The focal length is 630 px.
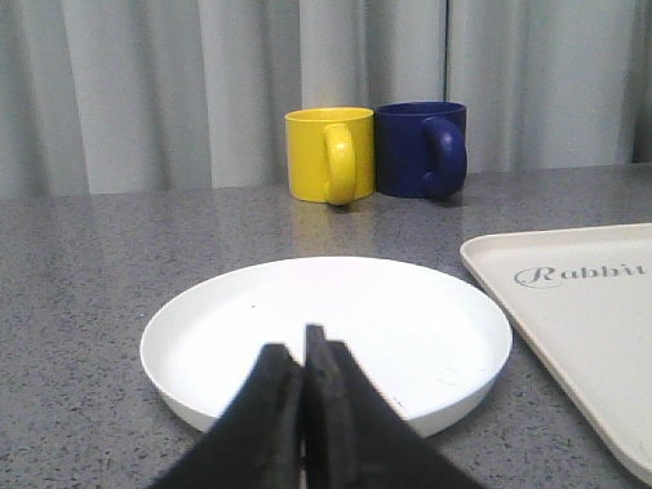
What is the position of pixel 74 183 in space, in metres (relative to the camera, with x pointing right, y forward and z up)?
(-0.284, 0.704, 0.068)

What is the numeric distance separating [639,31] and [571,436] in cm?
54.3

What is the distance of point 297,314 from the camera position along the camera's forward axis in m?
0.386

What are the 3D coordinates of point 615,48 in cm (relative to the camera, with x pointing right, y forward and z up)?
(29.6, 66.5, 20.1)

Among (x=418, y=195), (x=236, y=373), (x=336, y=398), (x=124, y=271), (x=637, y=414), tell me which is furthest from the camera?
(x=418, y=195)

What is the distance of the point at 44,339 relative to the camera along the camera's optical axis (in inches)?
14.31

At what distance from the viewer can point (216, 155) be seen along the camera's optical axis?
0.683m

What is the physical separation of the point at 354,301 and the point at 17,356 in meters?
0.196

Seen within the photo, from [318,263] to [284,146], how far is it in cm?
31.0

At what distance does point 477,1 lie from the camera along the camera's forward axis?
25.27 inches

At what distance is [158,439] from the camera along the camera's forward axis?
10.76 inches

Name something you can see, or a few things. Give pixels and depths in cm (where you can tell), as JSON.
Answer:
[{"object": "dark blue mug", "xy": [422, 147], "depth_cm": 59.5}, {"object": "yellow mug", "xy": [328, 154], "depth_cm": 57.0}, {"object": "round white plate", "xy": [331, 329]}]

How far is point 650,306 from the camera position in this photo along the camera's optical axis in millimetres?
370

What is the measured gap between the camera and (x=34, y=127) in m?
0.689

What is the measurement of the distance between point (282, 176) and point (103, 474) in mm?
488

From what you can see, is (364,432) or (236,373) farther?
(236,373)

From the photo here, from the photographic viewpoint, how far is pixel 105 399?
30.4 centimetres

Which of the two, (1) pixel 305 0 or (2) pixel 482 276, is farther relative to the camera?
(1) pixel 305 0
